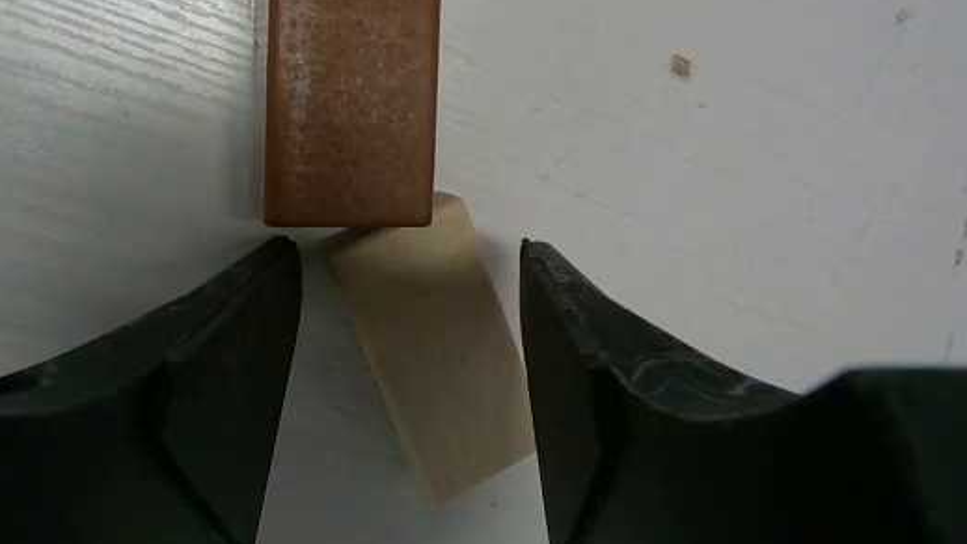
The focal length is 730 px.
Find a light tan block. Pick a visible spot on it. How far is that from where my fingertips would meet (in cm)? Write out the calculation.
Where the fingertips would meet: pixel (404, 257), depth ≈ 14.9 cm
Light tan block: pixel (442, 373), depth ≈ 14.6 cm
Ahead = object depth - fingertip depth = 14.6 - 14.9 = -0.3 cm
Right of the fingertips ≈ 0.8 cm
Down from the fingertips ≈ 2.3 cm
Straight-line distance = √(ahead² + right² + down²) = √((-0.3)² + 0.8² + 2.3²) = 2.5 cm
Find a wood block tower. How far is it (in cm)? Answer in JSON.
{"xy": [353, 168], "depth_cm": 12.4}
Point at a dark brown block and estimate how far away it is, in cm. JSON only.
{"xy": [349, 75], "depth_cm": 12.2}
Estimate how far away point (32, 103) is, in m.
0.133
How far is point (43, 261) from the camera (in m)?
0.136
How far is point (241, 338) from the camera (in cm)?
10.6
